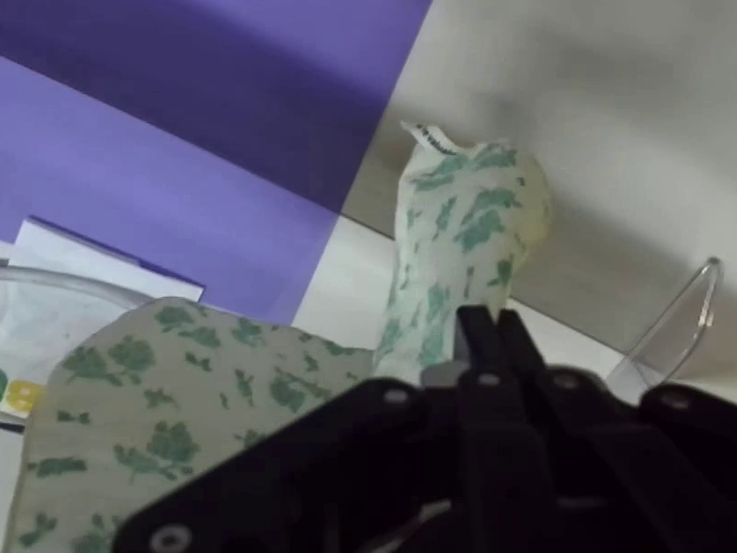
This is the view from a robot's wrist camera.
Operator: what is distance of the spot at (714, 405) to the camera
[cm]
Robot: 12.0 centimeters from the camera.
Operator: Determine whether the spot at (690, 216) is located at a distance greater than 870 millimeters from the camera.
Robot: no
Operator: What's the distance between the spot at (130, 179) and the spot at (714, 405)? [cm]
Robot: Roughly 40.5 centimeters in a straight line.
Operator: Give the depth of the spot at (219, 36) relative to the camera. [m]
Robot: Its depth is about 0.414 meters.
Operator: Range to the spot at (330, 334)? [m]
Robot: Somewhere near 0.518 meters.
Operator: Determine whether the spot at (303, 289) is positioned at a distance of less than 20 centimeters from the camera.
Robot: no
